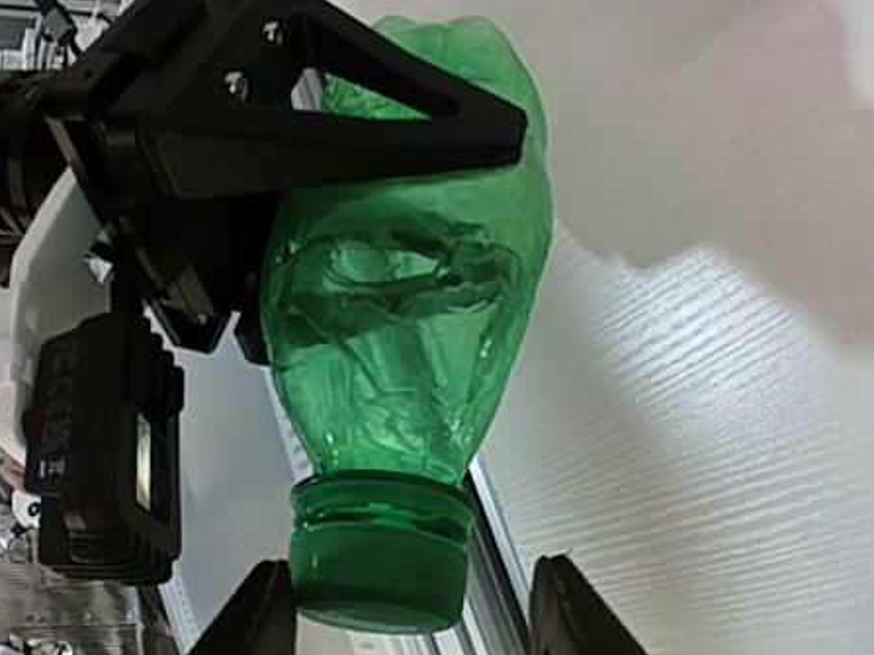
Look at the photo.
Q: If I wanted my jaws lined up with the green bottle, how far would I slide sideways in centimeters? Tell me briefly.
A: Roughly 0.2 cm left for the green bottle.
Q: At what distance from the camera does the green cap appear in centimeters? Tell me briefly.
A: About 9.2 cm from the camera.
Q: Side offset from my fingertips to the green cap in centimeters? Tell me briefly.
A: 0.4 cm left or so.
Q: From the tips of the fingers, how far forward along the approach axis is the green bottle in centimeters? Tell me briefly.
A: Approx. 4.7 cm.
